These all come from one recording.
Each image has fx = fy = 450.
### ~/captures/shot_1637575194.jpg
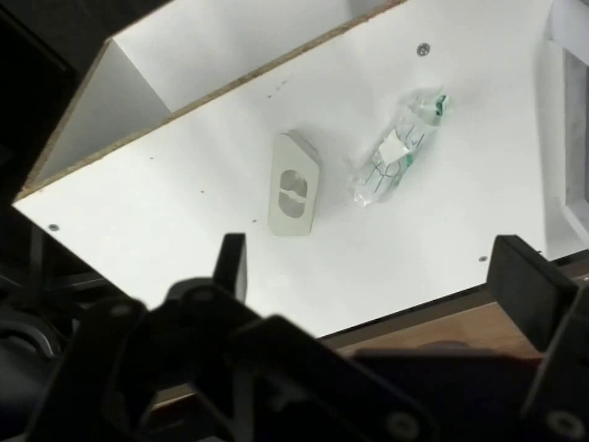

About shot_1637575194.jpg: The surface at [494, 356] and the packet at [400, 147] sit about 23.8 cm from each other.
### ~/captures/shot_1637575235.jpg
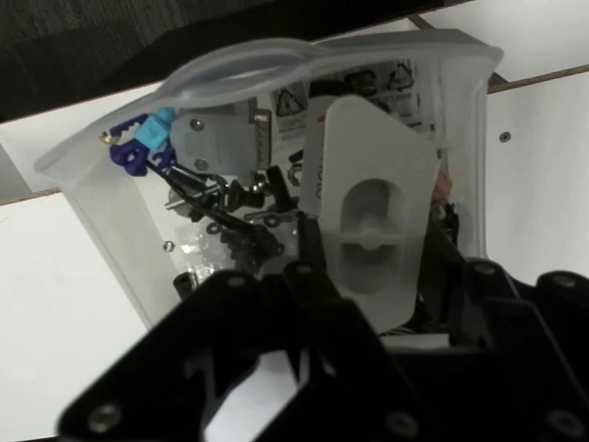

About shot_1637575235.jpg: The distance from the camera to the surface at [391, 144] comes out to 14.9 cm.
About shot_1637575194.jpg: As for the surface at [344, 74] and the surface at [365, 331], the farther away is the surface at [365, 331].
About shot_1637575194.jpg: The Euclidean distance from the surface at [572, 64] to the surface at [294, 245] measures 22.8 cm.
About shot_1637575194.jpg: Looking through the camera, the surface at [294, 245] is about 37.8 cm away.
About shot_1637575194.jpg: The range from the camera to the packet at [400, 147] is 31.8 cm.
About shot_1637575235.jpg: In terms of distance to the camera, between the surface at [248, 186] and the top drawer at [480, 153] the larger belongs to the surface at [248, 186].
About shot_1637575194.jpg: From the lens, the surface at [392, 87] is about 28.7 cm away.
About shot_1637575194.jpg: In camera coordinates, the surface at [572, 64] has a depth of 27.4 cm.
